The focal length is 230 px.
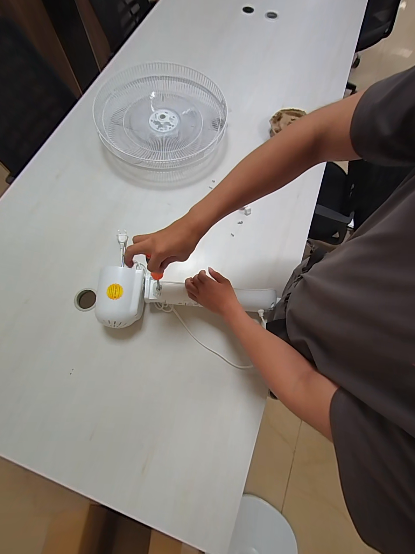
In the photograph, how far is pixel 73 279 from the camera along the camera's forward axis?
0.690 metres

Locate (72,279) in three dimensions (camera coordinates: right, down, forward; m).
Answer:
(-0.400, 0.008, 0.690)

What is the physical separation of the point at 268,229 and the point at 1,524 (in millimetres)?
1893

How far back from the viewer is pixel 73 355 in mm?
614

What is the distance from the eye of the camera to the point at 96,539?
1013mm

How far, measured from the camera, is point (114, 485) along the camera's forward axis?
52.0 cm

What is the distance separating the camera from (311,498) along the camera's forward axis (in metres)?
1.144

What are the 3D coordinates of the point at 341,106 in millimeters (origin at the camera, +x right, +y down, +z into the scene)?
(183, -233, 318)

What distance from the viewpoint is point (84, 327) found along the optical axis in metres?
0.643

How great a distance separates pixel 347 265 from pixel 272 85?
162.2 centimetres

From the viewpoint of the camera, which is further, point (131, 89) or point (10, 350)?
point (131, 89)

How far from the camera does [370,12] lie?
1.297m

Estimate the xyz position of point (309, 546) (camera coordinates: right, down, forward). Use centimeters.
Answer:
(47.3, 124.5, 107.3)

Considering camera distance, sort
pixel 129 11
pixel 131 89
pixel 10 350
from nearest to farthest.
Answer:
pixel 10 350 → pixel 131 89 → pixel 129 11

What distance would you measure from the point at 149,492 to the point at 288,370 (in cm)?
45.0

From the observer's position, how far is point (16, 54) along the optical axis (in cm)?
80.2

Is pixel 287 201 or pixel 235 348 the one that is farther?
pixel 287 201

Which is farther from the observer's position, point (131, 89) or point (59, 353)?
point (131, 89)

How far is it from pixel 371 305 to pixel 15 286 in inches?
31.56

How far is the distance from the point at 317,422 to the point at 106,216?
29.86 inches

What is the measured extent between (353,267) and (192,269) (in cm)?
48.8

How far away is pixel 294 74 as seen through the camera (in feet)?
4.623

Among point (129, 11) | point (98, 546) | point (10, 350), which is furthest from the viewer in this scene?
point (129, 11)
